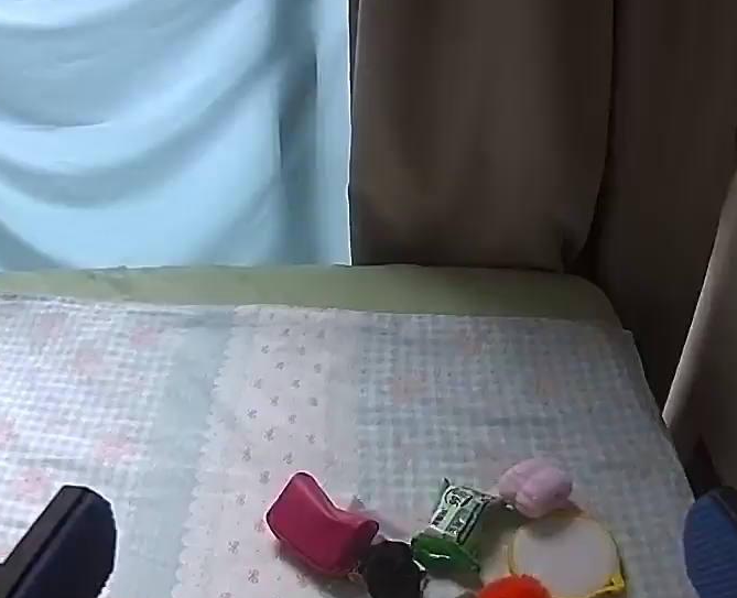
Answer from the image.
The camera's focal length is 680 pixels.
Compute the norm of the vector from the point at 321,209 to the point at 40,504.
(a) 1.48 m (b) 0.76 m
(b)
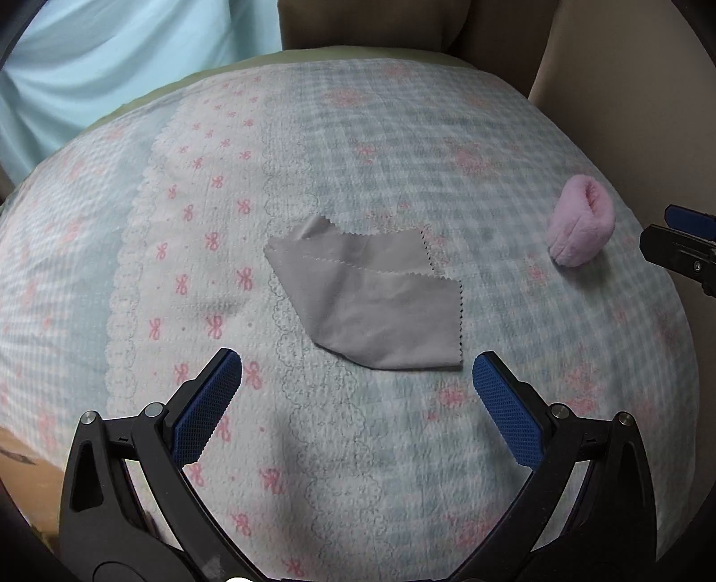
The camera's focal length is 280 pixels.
Compute the norm of the vector from the point at 272,270 to the point at 368,377.
(a) 0.06 m (b) 0.09 m
(b)
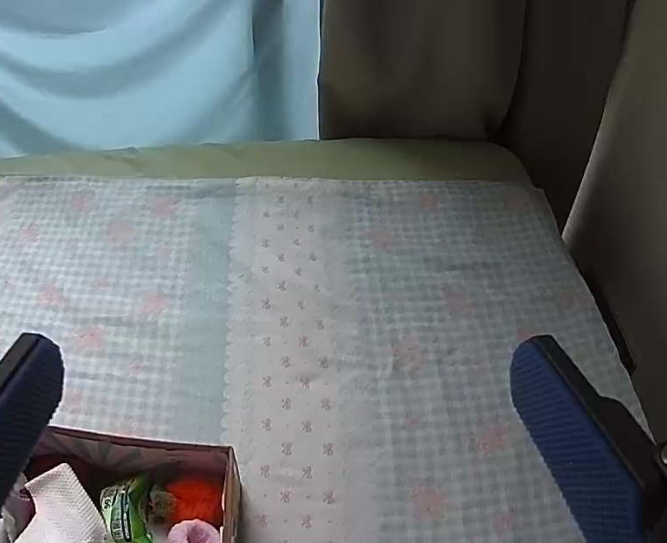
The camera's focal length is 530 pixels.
Compute the norm of the vector from the point at 28,146 to the point at 168,426.
(a) 0.96 m (b) 1.81 m (c) 0.51 m
(a)
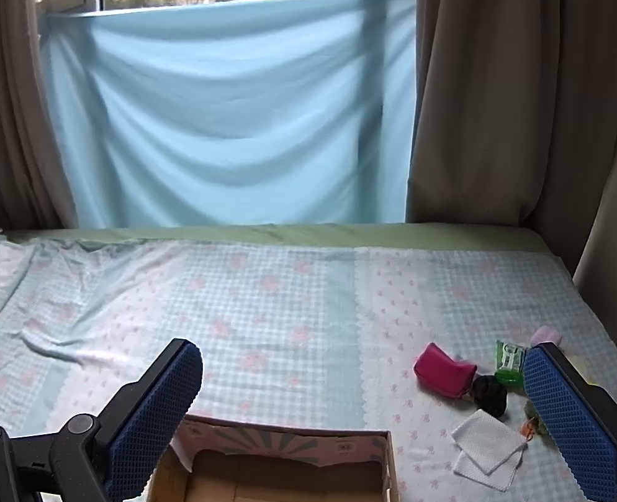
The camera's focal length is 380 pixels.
Compute the norm of the vector from the point at 258,14 to the point at 392,100.
(a) 0.22 m (b) 0.11 m (c) 0.47 m
(c)
